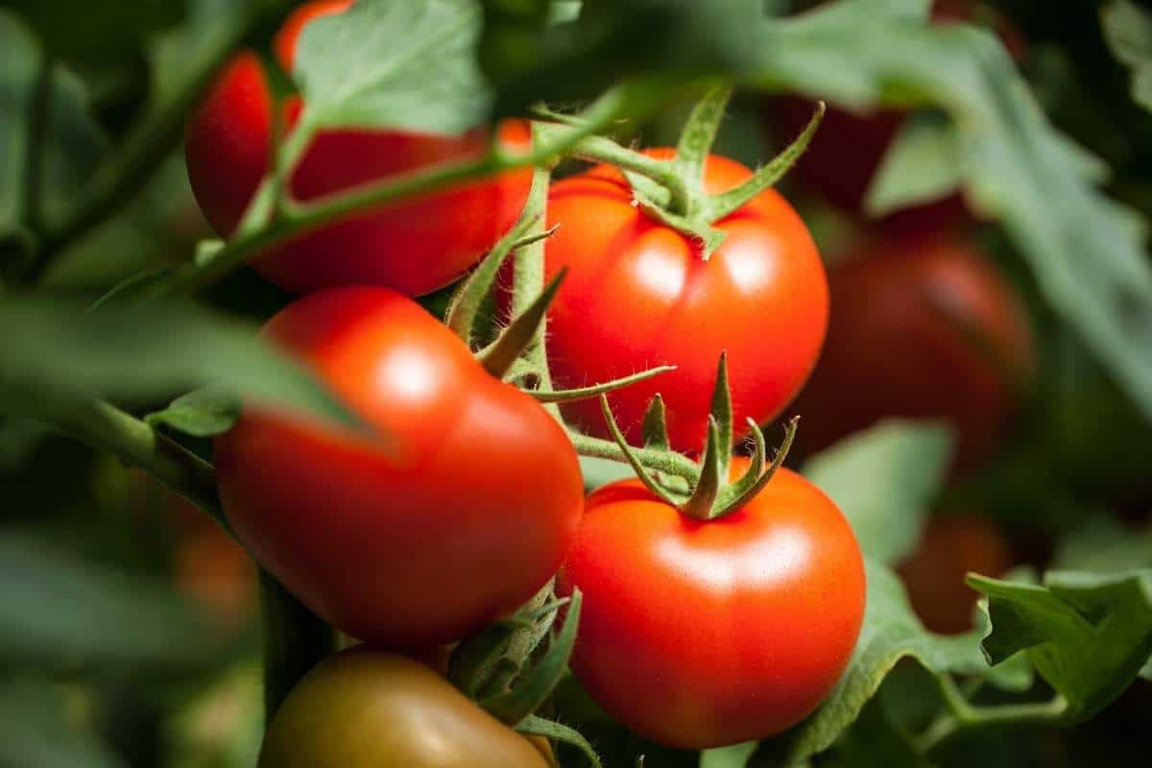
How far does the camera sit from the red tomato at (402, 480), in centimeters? 38 cm
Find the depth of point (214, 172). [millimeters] 417 mm
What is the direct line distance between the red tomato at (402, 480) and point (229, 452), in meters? 0.04 m
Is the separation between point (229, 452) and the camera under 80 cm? yes
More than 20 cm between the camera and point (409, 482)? yes
